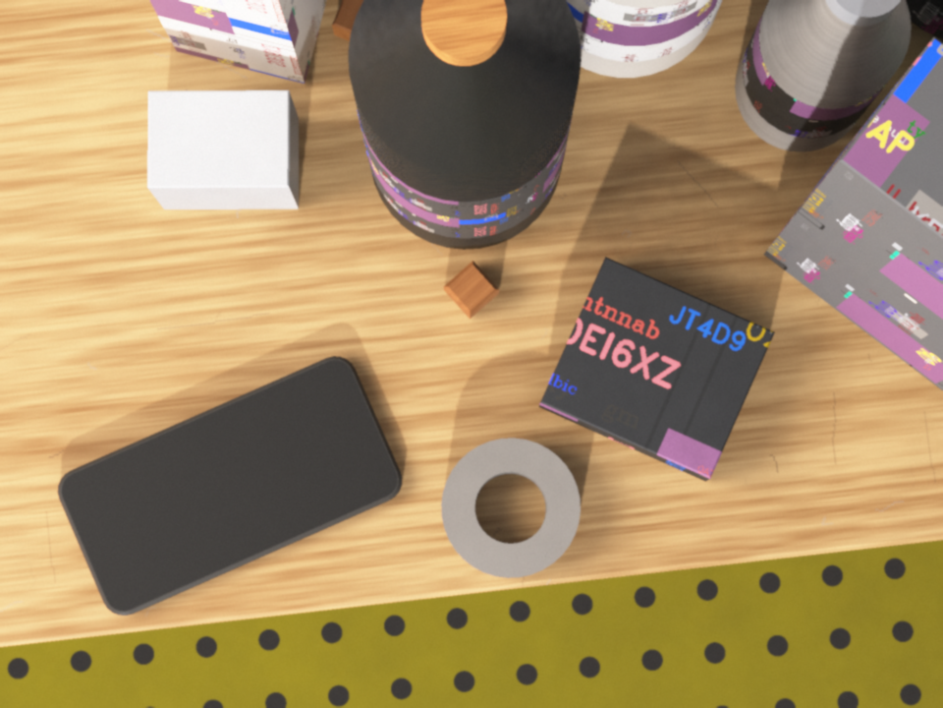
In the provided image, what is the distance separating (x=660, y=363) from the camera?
51.36 inches

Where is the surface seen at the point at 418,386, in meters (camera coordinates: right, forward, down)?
(-0.024, 1.333, 0.015)

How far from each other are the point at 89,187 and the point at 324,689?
2.896 feet

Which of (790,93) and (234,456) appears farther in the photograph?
(234,456)

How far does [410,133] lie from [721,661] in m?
1.130

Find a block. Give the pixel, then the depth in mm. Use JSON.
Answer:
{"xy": [471, 289], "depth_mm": 1319}

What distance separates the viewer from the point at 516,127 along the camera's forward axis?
42.96 inches

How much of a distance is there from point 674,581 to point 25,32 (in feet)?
3.105

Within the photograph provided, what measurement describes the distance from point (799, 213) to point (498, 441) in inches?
7.55

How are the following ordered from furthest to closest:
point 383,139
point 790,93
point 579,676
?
1. point 579,676
2. point 790,93
3. point 383,139

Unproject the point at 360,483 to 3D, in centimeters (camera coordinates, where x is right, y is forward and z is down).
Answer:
(-5.0, 132.1, 5.8)

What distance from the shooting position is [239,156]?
4.170 ft

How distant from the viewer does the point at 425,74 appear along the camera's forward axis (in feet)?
3.492

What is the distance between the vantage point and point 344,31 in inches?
52.24

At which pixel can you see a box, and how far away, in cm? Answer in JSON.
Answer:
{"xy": [656, 369], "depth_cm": 130.4}

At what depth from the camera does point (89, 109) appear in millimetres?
1344

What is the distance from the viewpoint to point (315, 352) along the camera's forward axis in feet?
4.377

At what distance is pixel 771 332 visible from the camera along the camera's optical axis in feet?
4.284
